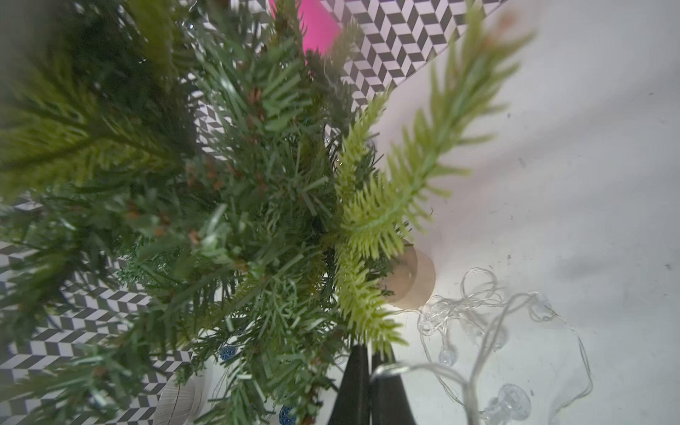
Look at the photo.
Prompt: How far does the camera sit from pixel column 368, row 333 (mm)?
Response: Close to 83mm.

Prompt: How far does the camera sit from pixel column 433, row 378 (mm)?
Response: Close to 240mm.

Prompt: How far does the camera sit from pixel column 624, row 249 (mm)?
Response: Close to 194mm.

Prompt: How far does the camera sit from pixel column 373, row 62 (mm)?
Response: Close to 490mm.

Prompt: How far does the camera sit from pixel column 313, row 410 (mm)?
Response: Close to 82mm.

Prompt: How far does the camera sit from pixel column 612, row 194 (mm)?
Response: Close to 212mm.

